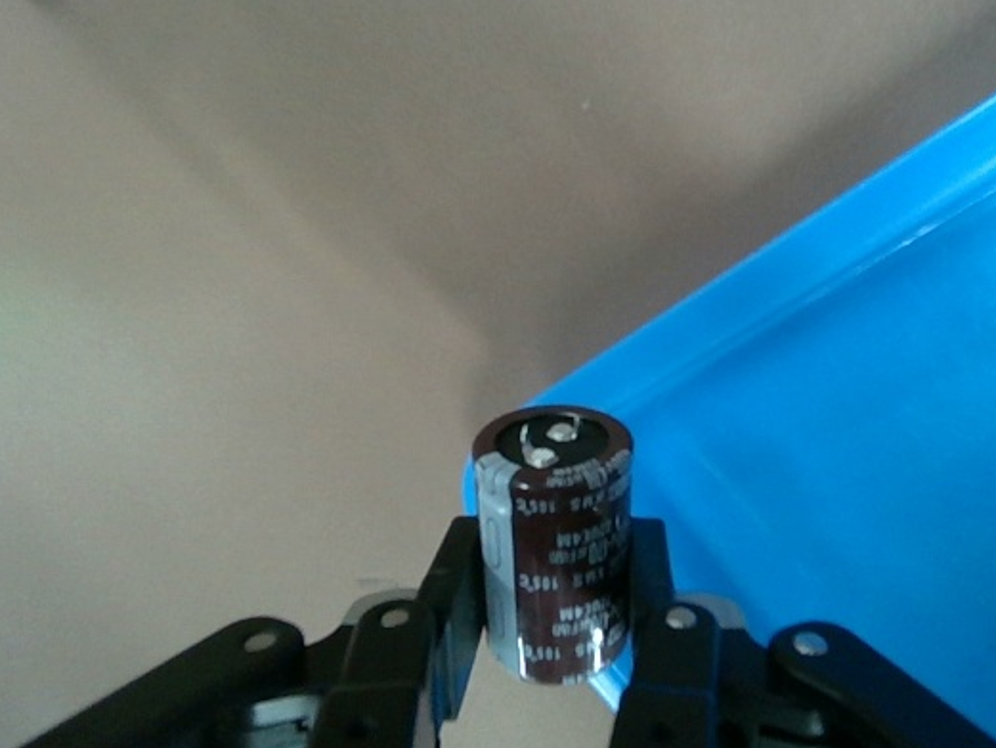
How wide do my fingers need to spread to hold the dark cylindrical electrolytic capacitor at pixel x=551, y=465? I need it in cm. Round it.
Just about 3 centimetres.

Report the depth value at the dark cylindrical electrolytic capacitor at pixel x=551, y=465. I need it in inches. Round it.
Roughly 5 inches.

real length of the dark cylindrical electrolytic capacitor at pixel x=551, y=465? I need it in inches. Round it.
2 inches.

